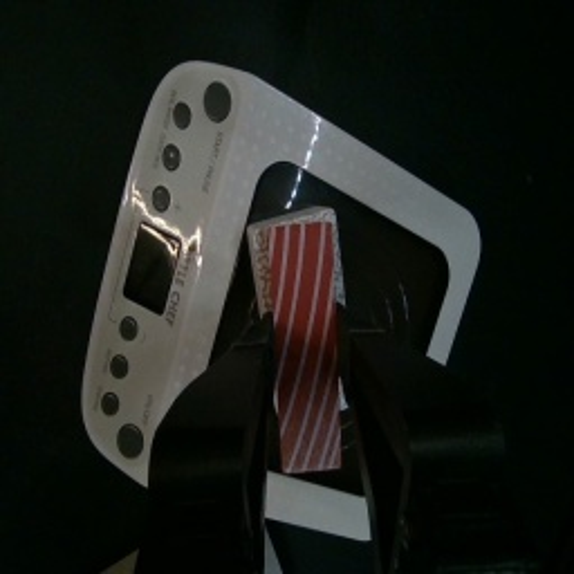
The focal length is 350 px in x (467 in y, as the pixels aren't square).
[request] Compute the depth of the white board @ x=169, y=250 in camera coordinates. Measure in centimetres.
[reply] 15.9 centimetres
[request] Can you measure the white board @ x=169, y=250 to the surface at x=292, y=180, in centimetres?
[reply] 6.1 centimetres
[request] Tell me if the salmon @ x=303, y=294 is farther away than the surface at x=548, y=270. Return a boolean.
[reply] false
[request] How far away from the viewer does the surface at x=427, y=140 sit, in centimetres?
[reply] 20.7 centimetres
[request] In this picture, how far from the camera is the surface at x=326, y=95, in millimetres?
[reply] 189 millimetres
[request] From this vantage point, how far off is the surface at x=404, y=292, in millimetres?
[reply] 190 millimetres
